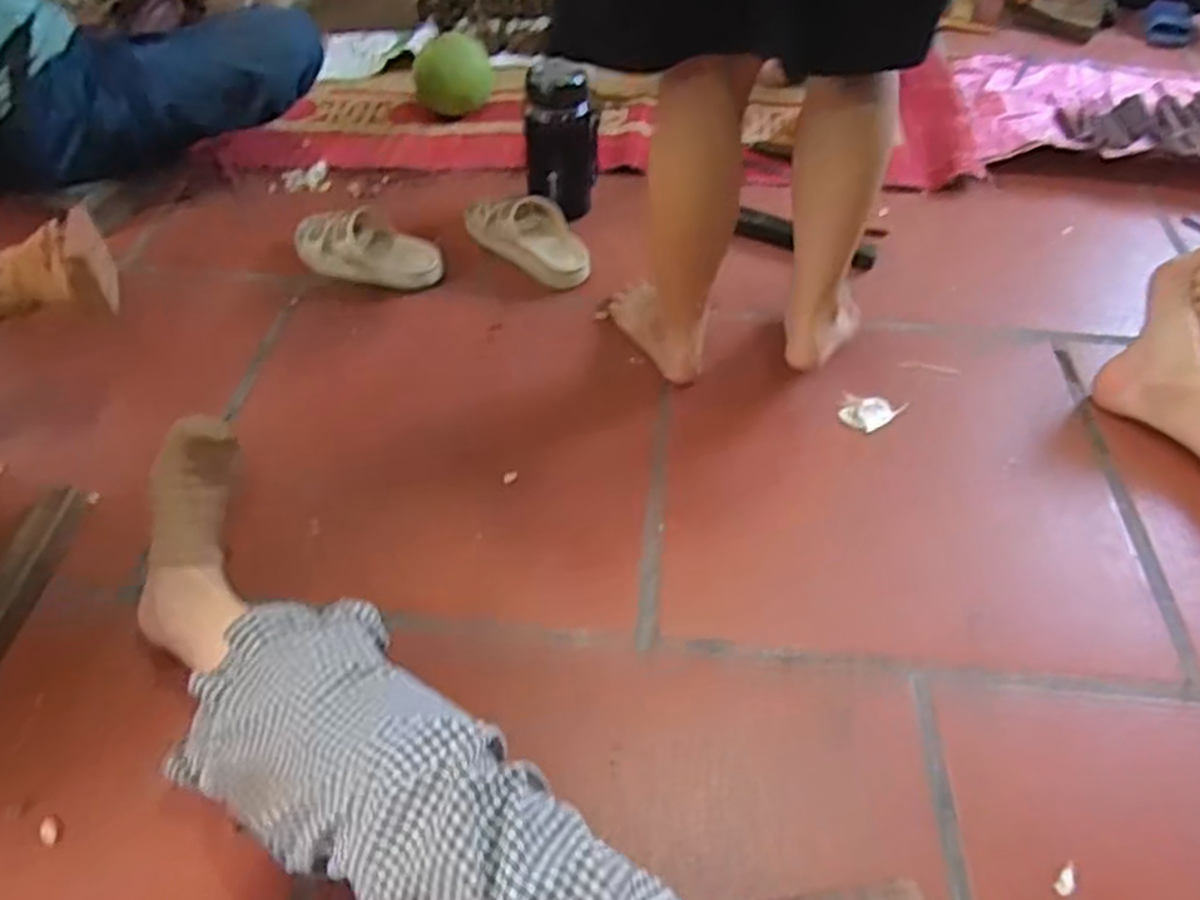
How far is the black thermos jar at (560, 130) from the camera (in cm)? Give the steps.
Endpoints: (566, 61), (566, 219)
Actual size ≈ 23.4 cm
Size in pixels = 219 - 61 = 158 px
Focal length ≈ 840 px
Distance from the camera = focal length * actual size / size in pixels = 840 * 23.4 / 158 = 124.4 cm
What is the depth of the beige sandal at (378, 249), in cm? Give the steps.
Endpoints: (293, 236), (444, 263)
Actual size ≈ 21.9 cm
Size in pixels = sqrt((444 - 293)^2 + (263 - 236)^2) = 153 px
Distance from the camera = focal length * actual size / size in pixels = 840 * 21.9 / 153 = 120.2 cm
